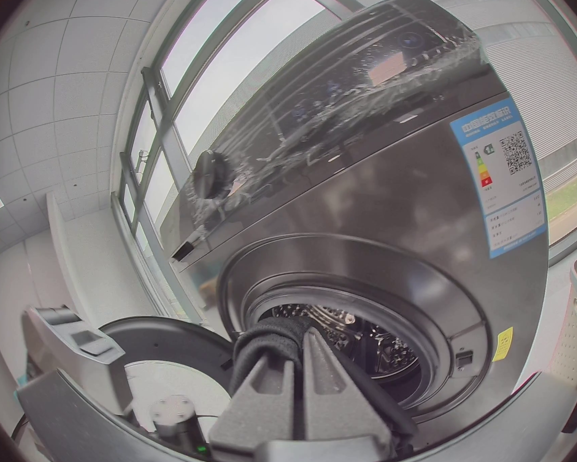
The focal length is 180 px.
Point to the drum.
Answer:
(361,339)

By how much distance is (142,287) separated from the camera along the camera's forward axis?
262.3 cm

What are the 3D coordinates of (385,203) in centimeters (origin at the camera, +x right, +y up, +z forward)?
(7.5, 2.1, 12.4)

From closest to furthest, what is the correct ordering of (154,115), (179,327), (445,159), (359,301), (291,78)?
(445,159) → (291,78) → (359,301) → (179,327) → (154,115)

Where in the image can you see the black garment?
(266, 332)

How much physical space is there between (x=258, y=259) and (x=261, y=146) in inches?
5.32

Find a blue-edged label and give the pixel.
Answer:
(502, 177)

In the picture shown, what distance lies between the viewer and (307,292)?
199 mm

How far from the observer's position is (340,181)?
0.445ft

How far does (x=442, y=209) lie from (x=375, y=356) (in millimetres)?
521

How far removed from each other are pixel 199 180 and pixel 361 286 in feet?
0.748

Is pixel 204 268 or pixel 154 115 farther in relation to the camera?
pixel 154 115

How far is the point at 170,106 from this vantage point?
121.3 cm

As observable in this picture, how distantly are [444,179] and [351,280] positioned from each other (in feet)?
0.409

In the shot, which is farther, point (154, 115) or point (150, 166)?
point (150, 166)

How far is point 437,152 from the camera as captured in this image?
9.3 centimetres

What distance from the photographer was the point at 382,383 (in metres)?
0.260

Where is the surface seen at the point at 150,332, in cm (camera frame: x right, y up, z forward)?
(-26.2, -18.9, 25.1)

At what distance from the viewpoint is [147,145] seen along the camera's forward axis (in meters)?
1.568

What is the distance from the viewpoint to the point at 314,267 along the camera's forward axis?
187mm
